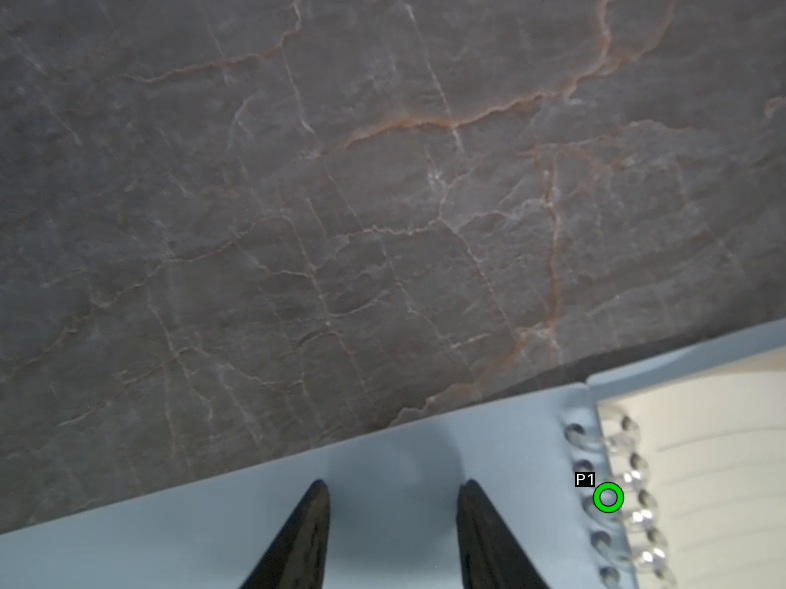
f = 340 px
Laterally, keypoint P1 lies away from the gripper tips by 6.1 centimetres right.
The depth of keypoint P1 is 9.6 centimetres.
